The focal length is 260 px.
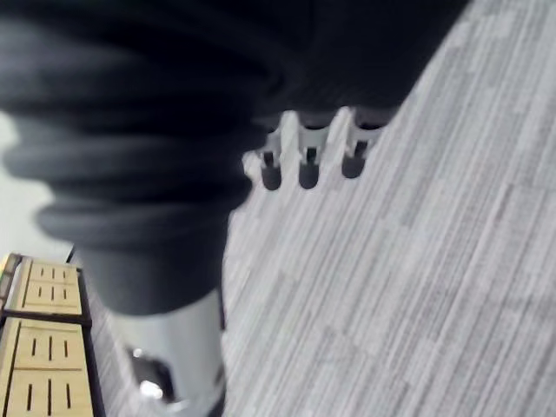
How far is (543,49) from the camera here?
504 millimetres

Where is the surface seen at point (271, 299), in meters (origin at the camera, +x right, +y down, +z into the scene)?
(0.001, 0.247, 0.805)

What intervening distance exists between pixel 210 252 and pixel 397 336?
585 millimetres

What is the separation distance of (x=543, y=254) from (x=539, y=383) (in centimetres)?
19.9

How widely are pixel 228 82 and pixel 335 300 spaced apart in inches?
26.07

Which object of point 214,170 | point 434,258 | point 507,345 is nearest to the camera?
point 214,170

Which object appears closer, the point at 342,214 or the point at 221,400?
the point at 221,400

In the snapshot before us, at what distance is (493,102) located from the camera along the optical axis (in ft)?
1.78

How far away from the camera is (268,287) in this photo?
2.724 feet

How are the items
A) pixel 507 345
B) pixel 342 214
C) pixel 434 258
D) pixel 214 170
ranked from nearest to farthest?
pixel 214 170, pixel 507 345, pixel 434 258, pixel 342 214

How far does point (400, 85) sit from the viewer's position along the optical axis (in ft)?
0.26

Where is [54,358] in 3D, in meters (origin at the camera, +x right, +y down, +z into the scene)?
(-1.186, 0.764, 1.419)

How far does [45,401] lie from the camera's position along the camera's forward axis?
1203 mm

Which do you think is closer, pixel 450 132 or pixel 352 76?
pixel 352 76

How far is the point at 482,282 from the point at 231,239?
2.634 feet

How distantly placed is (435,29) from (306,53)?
3.2cm

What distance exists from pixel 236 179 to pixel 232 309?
92.5 centimetres

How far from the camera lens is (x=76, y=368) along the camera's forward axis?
4.678 feet

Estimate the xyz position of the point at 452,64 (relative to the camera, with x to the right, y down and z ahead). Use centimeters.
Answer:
(43.7, -37.2, 62.8)

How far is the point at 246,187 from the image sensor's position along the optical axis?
0.223 ft

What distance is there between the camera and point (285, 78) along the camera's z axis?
2.52 inches

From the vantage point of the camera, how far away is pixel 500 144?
1.678ft

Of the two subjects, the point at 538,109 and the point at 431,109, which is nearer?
the point at 538,109
